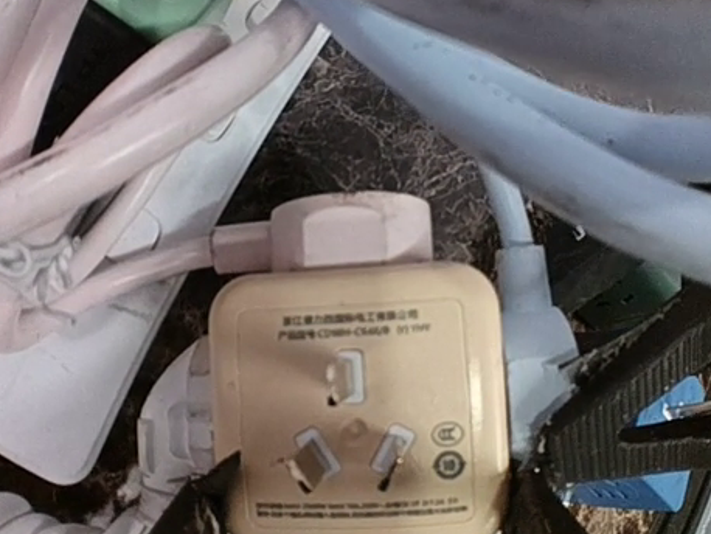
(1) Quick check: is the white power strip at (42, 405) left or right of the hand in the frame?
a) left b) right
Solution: a
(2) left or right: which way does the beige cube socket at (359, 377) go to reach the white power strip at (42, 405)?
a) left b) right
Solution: a
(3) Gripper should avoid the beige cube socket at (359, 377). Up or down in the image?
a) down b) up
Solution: a
